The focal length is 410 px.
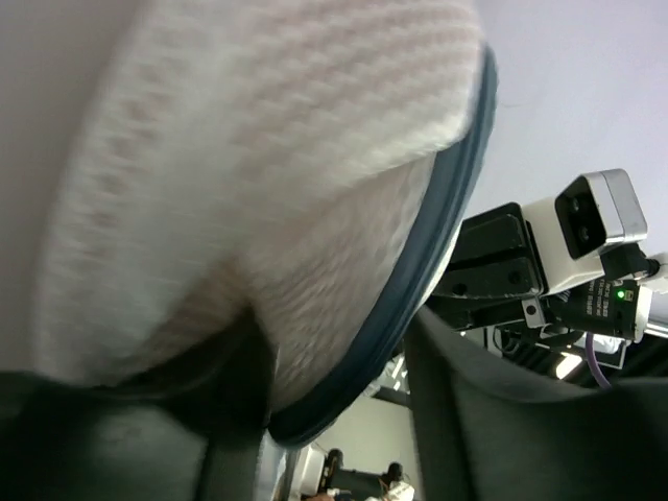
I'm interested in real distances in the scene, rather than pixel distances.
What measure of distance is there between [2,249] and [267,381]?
72 mm

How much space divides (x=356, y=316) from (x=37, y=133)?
8.0cm

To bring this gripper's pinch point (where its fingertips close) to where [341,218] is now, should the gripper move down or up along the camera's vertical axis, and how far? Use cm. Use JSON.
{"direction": "up", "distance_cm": 2.7}

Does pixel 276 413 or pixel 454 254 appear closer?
pixel 276 413

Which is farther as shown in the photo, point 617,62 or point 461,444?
point 617,62

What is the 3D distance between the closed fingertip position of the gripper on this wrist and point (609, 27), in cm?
67.2

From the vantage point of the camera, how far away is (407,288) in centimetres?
10.5

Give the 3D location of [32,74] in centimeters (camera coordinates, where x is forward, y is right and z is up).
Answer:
(6.9, -5.2, 3.0)

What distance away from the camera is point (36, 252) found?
80mm

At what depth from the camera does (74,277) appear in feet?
0.281

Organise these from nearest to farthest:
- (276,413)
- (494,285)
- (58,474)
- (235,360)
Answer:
(58,474)
(235,360)
(276,413)
(494,285)

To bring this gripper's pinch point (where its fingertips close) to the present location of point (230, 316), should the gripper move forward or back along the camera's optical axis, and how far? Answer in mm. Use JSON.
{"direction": "back", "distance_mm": 36}

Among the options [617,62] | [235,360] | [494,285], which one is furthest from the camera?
[617,62]

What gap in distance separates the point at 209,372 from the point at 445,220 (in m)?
0.064

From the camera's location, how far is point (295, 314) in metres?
0.112

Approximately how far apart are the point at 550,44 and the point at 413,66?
66.0 cm

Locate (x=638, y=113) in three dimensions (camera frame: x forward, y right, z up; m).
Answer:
(0.647, 0.478, 0.224)

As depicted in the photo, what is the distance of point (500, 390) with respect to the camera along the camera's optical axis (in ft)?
0.216

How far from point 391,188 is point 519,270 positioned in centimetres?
17.5

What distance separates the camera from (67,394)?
41mm

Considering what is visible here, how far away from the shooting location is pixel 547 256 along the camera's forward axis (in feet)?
0.841

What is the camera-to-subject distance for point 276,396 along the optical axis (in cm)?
12.0

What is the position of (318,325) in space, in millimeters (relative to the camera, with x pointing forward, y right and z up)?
(112, -6, -20)

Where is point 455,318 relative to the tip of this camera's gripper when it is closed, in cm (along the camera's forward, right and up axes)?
(13.1, 8.1, -2.7)

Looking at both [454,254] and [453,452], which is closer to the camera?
[453,452]

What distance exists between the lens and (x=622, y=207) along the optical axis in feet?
0.716

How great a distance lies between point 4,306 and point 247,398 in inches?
2.15
